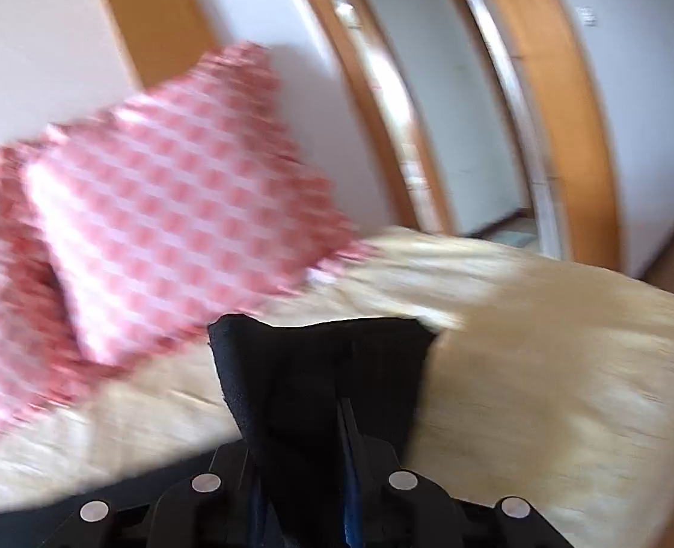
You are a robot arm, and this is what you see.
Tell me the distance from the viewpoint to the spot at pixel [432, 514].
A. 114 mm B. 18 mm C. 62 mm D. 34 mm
C
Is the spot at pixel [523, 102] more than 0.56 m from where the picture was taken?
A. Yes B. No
A
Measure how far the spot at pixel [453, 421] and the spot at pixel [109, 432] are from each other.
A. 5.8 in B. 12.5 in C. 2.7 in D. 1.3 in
B
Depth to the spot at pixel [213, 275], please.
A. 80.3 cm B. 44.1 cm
B
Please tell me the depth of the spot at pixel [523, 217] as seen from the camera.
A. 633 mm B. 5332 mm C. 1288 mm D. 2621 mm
D
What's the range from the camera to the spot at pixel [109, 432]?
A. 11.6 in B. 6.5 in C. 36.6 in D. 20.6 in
A
